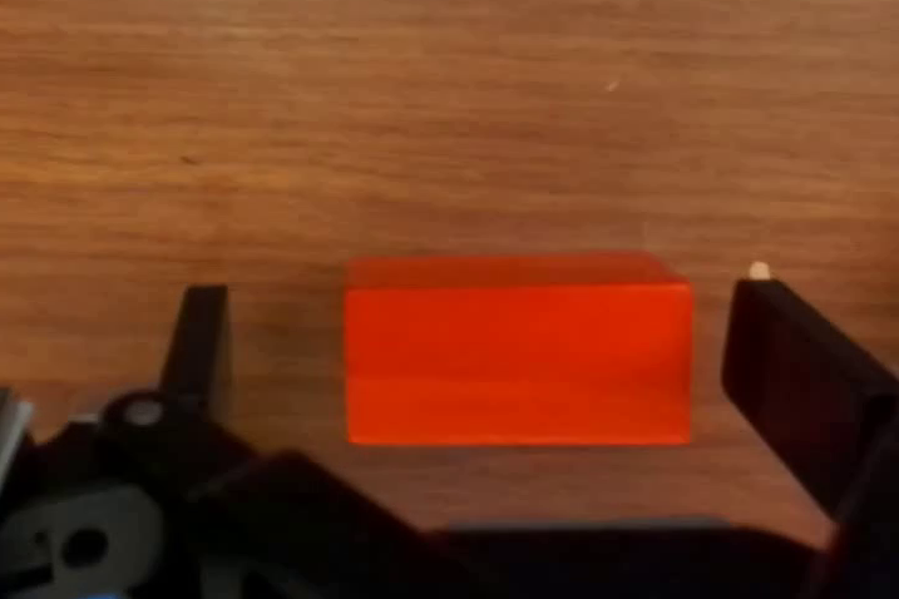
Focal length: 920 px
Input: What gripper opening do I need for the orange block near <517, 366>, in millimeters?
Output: About 35 mm, judging by the image.
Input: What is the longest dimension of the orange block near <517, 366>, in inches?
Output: Estimated 2.3 in.
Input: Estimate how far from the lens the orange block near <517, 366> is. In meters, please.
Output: 0.157 m, roughly.
